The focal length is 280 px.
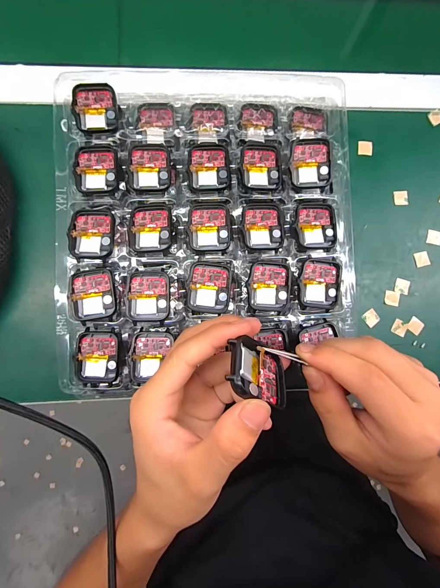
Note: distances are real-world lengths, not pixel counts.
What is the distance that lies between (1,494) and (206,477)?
1.13 metres

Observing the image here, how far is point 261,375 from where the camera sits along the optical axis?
172mm

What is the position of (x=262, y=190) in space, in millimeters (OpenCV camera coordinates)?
(39, -97, 265)

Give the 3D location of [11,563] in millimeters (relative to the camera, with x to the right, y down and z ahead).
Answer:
(-648, 835, 877)

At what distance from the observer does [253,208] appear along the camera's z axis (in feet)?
0.85

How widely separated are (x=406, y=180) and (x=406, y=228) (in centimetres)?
5.6

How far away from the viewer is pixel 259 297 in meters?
0.25

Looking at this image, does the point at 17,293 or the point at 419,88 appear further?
the point at 419,88

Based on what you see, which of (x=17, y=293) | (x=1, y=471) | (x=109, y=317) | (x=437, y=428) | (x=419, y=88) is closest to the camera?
(x=437, y=428)

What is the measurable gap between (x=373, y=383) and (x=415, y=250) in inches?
8.46

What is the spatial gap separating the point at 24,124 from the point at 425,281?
456 millimetres

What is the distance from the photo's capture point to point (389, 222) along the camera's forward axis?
1.006 feet

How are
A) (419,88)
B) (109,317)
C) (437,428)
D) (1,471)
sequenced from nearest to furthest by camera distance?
(437,428), (109,317), (419,88), (1,471)

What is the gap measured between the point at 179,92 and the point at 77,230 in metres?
0.16

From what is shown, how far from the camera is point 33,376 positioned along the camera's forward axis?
27.4cm

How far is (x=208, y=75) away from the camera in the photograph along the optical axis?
26.4cm

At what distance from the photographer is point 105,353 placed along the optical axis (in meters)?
0.24

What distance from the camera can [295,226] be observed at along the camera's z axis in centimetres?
26.0

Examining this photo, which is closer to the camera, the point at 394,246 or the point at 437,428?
the point at 437,428

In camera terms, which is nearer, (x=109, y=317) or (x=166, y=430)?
(x=166, y=430)

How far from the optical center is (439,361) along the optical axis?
0.979ft

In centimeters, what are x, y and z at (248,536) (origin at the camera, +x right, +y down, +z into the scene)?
(3.3, 28.4, 33.2)
